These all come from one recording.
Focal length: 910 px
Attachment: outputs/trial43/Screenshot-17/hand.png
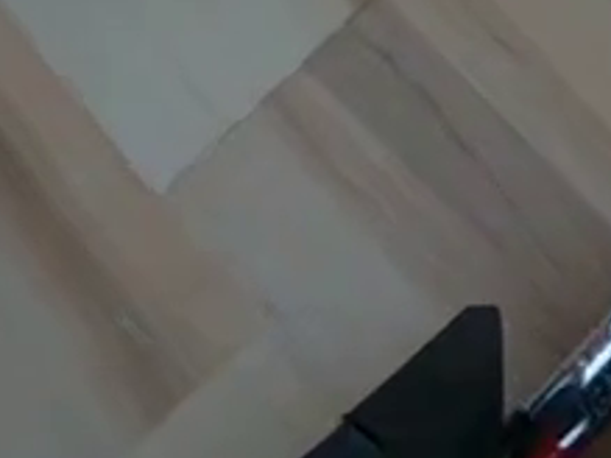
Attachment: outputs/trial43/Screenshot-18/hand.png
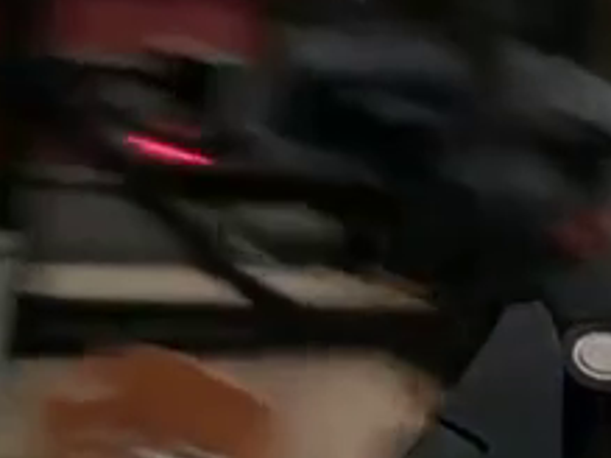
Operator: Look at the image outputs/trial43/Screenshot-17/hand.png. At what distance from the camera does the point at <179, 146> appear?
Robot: 14.6 cm
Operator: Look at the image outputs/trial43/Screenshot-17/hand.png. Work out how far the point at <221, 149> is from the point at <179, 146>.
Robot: 0.7 cm
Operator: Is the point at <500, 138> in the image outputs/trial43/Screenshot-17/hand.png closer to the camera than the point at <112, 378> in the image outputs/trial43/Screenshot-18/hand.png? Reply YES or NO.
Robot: YES
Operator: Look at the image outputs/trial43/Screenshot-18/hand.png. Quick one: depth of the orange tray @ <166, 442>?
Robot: 65.7 cm
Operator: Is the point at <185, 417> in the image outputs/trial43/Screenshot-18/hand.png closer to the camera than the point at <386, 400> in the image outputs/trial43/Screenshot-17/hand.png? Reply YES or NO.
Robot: NO
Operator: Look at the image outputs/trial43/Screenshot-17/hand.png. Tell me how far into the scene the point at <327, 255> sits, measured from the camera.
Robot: 13.5 cm
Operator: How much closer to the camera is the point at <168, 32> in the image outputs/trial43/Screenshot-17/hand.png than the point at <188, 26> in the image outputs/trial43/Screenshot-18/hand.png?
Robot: 248.5 cm
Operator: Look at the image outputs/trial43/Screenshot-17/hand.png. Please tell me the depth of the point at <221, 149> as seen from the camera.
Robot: 14.3 cm
